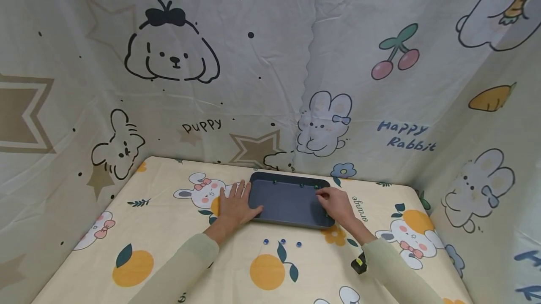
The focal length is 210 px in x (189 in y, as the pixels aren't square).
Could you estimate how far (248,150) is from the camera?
73.4 cm

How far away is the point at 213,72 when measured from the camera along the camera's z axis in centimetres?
53.0

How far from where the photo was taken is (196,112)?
63.2 cm

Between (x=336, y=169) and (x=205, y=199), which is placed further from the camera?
(x=336, y=169)

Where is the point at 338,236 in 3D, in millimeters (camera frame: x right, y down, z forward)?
(197, 272, 603)

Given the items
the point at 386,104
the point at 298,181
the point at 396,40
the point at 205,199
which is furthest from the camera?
the point at 298,181

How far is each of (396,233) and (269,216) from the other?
15.22 inches

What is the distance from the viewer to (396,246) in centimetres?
59.8

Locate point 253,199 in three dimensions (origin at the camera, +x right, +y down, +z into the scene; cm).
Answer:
(-5.6, 16.7, 66.8)

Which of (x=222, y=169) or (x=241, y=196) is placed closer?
(x=241, y=196)

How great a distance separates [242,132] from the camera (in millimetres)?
661

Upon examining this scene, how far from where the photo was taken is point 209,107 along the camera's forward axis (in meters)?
0.607

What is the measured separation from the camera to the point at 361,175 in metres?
0.772

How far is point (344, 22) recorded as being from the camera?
0.444m

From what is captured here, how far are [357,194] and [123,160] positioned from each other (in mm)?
787

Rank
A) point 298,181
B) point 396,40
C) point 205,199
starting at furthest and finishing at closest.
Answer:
1. point 298,181
2. point 205,199
3. point 396,40

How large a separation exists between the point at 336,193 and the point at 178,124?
54.0 centimetres

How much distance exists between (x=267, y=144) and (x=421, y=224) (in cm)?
55.9

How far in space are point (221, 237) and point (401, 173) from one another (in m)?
0.654

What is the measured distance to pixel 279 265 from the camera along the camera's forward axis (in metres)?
0.530

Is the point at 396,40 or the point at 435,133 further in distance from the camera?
the point at 435,133

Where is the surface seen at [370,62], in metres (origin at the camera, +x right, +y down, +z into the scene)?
(0.236, -0.239, 0.495)

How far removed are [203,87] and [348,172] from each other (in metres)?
0.585
